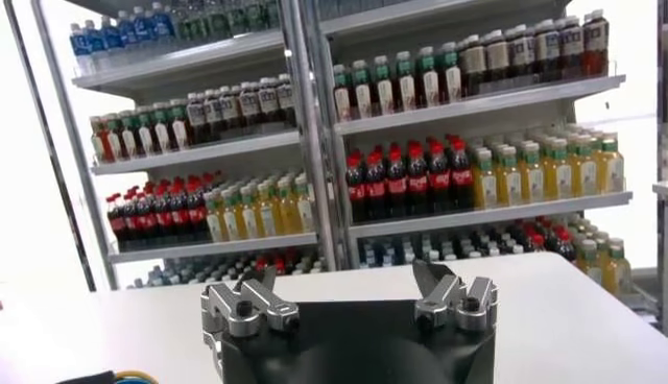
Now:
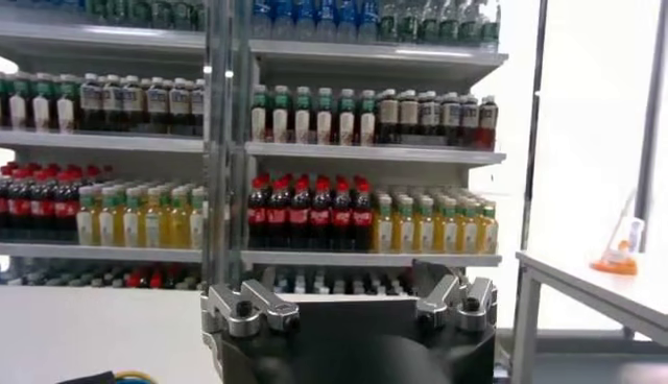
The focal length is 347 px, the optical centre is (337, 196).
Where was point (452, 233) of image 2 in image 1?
[566, 176]
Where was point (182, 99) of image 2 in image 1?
[270, 97]
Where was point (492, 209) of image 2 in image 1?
[613, 141]
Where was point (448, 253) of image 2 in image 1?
[563, 198]
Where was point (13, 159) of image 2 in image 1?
[147, 179]
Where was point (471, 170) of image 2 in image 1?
[577, 102]
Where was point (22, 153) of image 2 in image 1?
[152, 173]
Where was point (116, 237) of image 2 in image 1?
[240, 231]
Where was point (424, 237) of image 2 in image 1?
[533, 185]
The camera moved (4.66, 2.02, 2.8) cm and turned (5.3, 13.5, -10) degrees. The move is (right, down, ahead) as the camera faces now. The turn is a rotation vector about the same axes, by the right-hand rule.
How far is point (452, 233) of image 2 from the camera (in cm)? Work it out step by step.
In image 1: (566, 176)
Lens distortion: small
Corrected for the turn = (566, 176) rotated by (-5.3, -13.5, 10) degrees = (461, 238)
Shift in x = 461 - 452 = 9 px, too small to triangulate
Depth: about 117.1 cm
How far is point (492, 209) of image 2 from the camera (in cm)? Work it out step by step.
In image 1: (613, 141)
Lens distortion: small
Corrected for the turn = (613, 141) rotated by (-5.3, -13.5, 10) degrees = (500, 214)
Shift in x = 500 - 492 = 8 px, too small to triangulate
Depth: about 118.1 cm
